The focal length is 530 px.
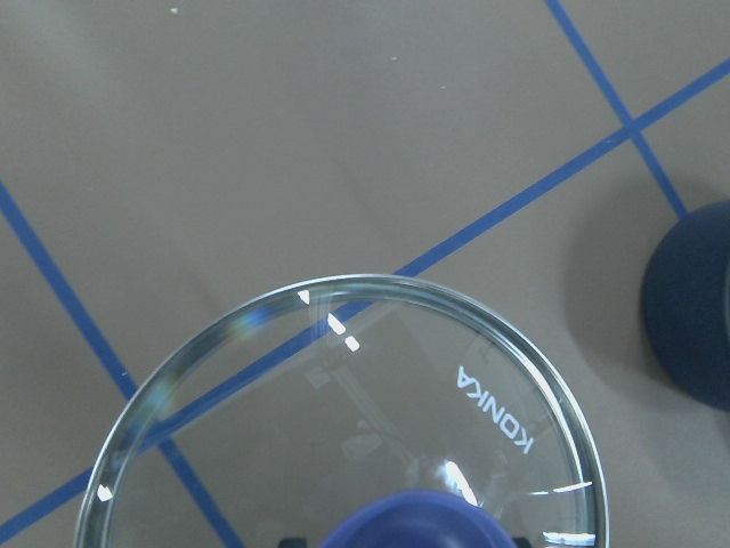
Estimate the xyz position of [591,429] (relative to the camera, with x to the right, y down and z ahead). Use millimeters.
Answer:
(165, 112, 385)

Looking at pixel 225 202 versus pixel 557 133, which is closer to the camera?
pixel 225 202

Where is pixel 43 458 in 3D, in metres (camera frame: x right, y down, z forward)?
(-0.200, 0.113, 0.328)

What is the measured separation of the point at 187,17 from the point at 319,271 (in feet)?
0.625

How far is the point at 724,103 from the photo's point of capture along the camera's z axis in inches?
16.34

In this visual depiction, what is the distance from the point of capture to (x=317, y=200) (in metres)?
0.361

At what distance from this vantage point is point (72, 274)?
335mm

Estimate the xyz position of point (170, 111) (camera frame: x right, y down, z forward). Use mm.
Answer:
(-128, -109, 348)

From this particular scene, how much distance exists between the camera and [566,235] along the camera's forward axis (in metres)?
0.389

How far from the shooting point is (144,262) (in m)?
0.342

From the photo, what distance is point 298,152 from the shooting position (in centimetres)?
36.1

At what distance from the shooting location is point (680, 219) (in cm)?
40.4

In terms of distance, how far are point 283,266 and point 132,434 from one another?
0.176 m

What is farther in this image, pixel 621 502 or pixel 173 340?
pixel 621 502

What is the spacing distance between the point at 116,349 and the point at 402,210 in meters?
0.209

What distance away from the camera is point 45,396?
33.0 cm

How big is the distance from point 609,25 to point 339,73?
0.213 metres

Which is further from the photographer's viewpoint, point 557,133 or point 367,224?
point 557,133

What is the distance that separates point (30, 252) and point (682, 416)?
1.538ft

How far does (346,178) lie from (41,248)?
20.0cm

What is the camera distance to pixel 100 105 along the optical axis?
1.121 feet
